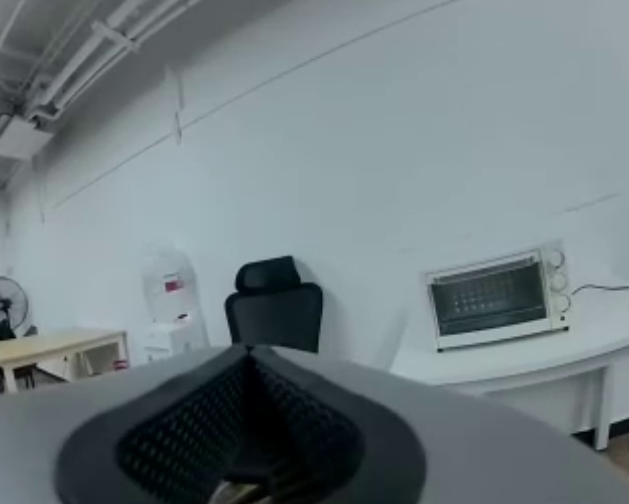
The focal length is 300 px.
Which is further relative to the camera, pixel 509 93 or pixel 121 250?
pixel 121 250

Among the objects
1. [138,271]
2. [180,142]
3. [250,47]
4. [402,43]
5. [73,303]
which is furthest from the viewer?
[73,303]

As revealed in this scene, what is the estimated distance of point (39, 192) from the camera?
8.927ft

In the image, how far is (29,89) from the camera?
173.2 cm

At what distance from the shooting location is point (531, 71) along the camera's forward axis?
103.8cm

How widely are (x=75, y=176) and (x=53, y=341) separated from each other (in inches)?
63.02

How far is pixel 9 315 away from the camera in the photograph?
283.9 centimetres

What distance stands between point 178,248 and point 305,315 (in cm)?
96.9

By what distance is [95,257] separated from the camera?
223.0cm

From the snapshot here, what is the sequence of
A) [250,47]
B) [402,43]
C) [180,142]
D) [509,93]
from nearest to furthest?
[509,93], [402,43], [250,47], [180,142]

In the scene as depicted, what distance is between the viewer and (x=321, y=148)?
1420 mm

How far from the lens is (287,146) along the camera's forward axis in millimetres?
1485

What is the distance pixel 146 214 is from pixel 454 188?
1912 millimetres

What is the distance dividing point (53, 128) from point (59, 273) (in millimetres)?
1560

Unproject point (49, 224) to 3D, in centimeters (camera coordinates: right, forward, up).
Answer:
(-294.1, 261.6, 20.3)

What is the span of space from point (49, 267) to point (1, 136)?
5.064ft

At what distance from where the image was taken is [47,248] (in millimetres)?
2675

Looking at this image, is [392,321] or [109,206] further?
[109,206]

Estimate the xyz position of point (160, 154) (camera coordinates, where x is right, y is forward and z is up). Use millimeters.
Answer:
(-1061, 1844, 664)

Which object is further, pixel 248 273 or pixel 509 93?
pixel 248 273

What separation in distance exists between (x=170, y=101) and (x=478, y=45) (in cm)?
189.0

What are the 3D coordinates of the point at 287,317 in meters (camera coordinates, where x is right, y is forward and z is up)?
(-0.123, 1.435, -0.310)

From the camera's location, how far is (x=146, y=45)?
6.112 ft
